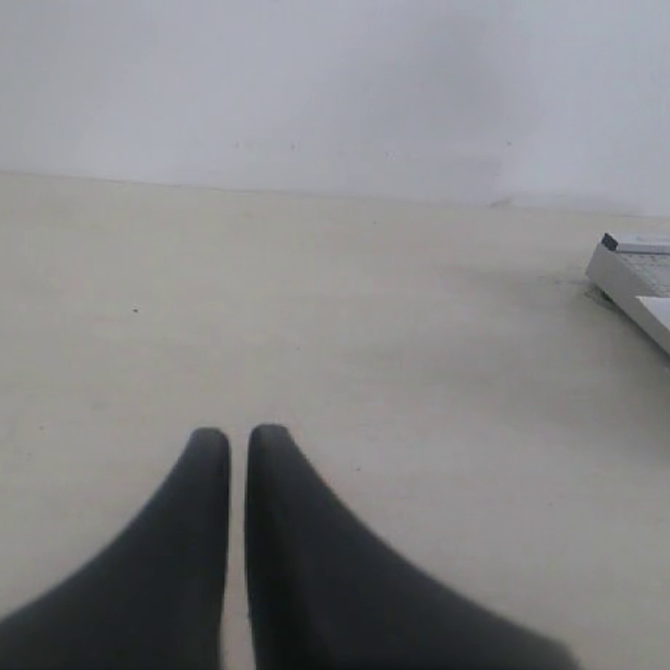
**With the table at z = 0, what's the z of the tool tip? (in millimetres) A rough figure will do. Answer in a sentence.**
To bring its tips level with the table, the hand must descend 175 millimetres.

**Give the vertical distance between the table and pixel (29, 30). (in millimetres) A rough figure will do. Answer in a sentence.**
Pixel (29, 30) is 128 millimetres above the table.

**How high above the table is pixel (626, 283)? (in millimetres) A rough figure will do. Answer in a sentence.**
Relative to the table, the height of pixel (626, 283) is 26 millimetres.

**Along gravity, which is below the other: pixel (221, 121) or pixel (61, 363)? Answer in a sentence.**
Of pixel (221, 121) and pixel (61, 363), pixel (61, 363) is lower.

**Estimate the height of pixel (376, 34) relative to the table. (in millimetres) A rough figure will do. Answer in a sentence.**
Relative to the table, the height of pixel (376, 34) is 152 millimetres.

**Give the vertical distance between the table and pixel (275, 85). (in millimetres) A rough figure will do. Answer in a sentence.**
Measured up from the table, pixel (275, 85) is at 103 millimetres.

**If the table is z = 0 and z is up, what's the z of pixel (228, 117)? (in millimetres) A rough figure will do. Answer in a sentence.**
Relative to the table, the height of pixel (228, 117) is 70 millimetres.

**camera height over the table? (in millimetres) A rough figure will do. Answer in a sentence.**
The camera is 266 millimetres above the table.

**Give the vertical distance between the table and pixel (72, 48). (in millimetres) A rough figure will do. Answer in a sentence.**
Relative to the table, the height of pixel (72, 48) is 117 millimetres.

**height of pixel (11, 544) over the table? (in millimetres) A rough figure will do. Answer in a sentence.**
Pixel (11, 544) is 0 millimetres above the table.

